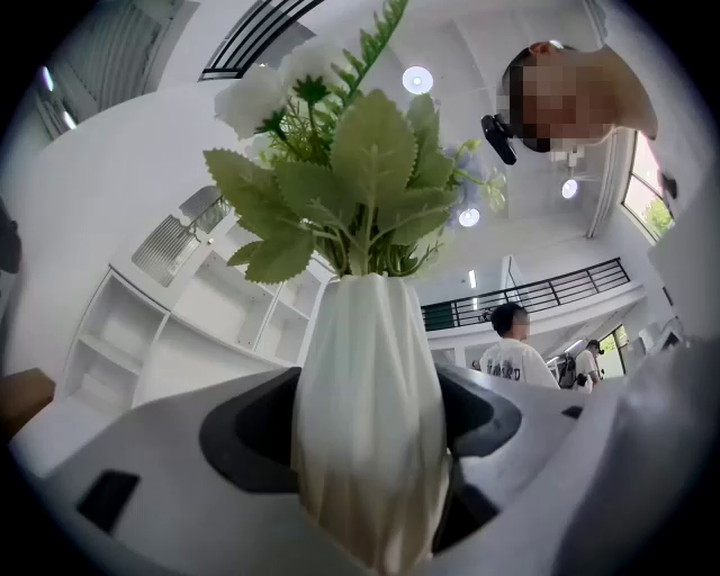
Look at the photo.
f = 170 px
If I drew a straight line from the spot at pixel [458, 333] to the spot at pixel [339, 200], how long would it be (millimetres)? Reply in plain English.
approx 3936 mm
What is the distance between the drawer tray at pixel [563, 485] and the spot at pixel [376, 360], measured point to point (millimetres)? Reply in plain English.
I can't tell, because I don't see any drawer tray.
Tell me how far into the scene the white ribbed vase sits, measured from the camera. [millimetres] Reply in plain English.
62 mm, roughly.
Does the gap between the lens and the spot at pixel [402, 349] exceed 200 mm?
No
